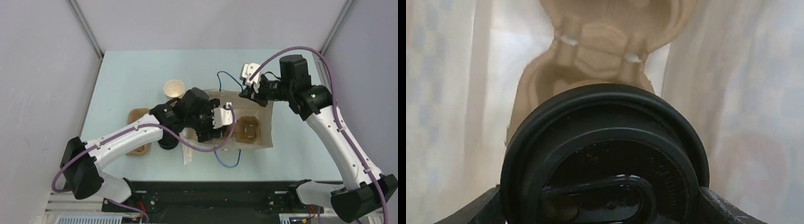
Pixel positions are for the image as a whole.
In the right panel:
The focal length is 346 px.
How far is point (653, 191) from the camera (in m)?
0.129
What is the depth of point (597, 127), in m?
0.119
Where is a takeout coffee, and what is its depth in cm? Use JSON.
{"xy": [604, 153], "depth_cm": 12.3}
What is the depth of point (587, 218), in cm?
13.3
